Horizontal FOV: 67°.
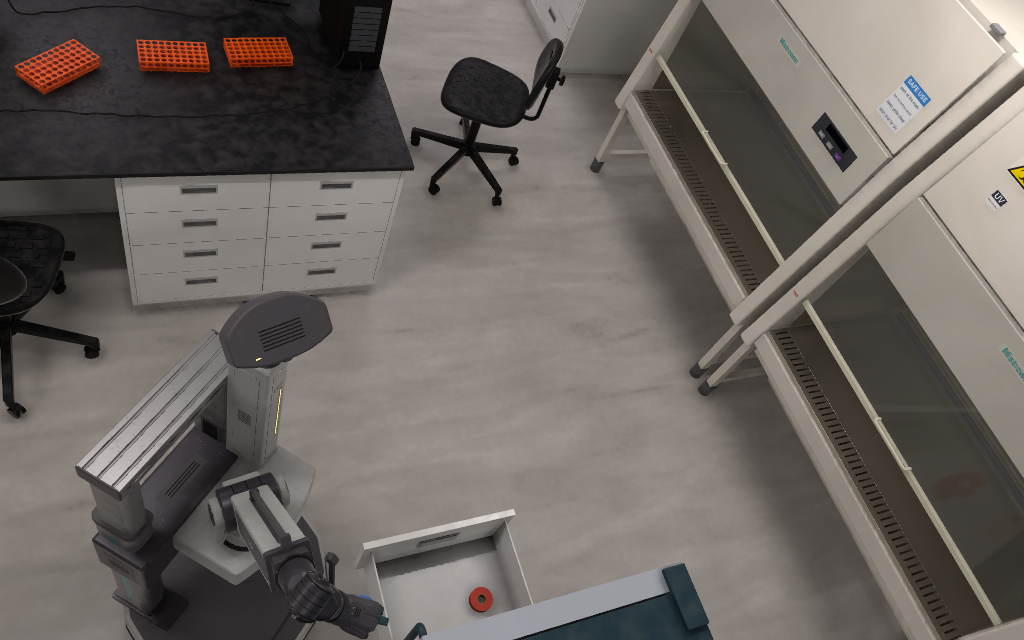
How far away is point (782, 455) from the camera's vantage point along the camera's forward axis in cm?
373.1

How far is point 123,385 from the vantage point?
295.9cm

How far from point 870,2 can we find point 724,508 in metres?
2.123

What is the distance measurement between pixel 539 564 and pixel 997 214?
79.52 inches

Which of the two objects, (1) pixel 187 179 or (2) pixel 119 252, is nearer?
(1) pixel 187 179

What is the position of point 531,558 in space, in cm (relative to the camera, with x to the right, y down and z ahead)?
(7.7, 94.1, 306.0)

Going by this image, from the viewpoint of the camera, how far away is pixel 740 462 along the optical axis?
3.632m

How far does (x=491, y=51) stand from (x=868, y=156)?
2.699m

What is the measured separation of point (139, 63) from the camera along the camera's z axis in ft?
8.863

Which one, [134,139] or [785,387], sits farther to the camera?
[785,387]

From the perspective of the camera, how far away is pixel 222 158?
2.623m

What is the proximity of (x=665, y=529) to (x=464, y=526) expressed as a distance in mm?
1406

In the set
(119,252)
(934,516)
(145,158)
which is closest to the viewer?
(145,158)

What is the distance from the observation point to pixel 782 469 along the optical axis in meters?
3.683

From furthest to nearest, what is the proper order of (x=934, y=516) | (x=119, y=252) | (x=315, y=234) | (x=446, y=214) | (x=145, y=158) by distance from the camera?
(x=446, y=214), (x=119, y=252), (x=315, y=234), (x=934, y=516), (x=145, y=158)

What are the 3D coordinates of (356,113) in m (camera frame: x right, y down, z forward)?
(-0.589, -0.782, 2.939)

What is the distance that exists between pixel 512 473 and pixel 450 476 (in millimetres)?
268

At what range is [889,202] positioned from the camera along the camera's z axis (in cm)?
276.6

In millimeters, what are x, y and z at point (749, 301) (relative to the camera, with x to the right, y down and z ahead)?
(1026, -80, 3352)

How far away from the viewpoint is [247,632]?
2386 mm

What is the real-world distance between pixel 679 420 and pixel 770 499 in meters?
0.538

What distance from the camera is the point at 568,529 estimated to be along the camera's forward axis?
10.426 ft

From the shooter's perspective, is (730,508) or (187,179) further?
(730,508)
